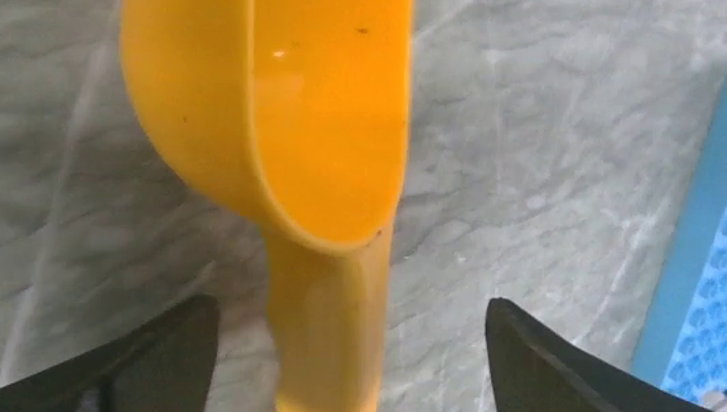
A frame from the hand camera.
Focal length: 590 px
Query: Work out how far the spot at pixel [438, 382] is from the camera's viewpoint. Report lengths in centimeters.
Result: It's 21.9cm away.
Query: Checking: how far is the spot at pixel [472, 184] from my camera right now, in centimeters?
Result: Depth: 19.1cm.
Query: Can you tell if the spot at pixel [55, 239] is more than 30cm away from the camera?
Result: No.
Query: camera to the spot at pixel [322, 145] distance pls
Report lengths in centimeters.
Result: It's about 12.0cm away.
